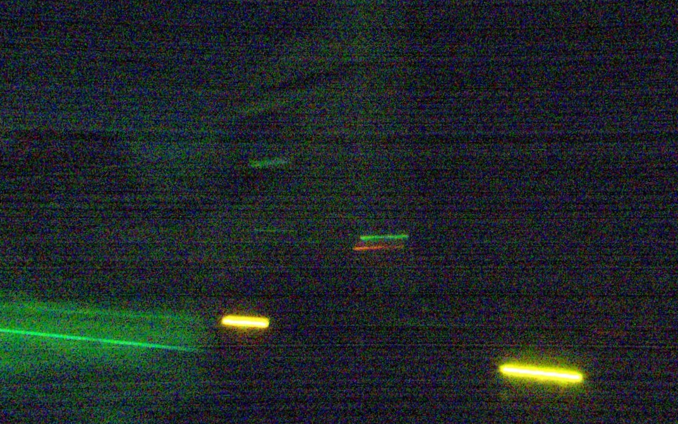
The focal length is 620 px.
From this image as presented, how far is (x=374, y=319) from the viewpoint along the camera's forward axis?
496 cm

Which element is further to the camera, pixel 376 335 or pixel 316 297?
pixel 316 297

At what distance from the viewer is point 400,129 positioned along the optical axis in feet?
16.1

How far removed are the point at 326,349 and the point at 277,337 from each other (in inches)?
20.6

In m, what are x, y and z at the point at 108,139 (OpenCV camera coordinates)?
(-11.64, -3.49, 33.51)

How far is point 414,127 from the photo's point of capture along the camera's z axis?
4.82 meters

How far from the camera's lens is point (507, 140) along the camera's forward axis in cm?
539

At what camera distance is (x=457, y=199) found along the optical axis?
179 inches

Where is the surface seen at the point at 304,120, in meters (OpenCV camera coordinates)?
(-0.28, -0.78, 5.60)

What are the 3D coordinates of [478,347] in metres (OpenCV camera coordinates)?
(0.99, 0.92, 4.25)

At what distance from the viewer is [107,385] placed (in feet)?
23.7

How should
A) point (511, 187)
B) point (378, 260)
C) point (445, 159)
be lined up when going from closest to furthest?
point (445, 159)
point (378, 260)
point (511, 187)

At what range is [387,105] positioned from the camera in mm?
5027

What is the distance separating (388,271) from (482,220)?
924 millimetres

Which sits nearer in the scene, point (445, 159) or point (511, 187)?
point (445, 159)

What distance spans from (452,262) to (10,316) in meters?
14.3

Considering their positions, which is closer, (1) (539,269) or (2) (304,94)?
(1) (539,269)

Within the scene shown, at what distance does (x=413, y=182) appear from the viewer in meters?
4.81

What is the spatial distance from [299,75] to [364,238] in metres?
1.42

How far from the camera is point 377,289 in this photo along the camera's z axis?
4826 millimetres

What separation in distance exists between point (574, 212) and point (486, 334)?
3.44 ft

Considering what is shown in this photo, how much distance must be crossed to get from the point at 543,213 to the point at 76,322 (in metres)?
12.8

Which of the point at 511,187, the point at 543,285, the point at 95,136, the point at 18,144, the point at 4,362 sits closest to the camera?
the point at 543,285
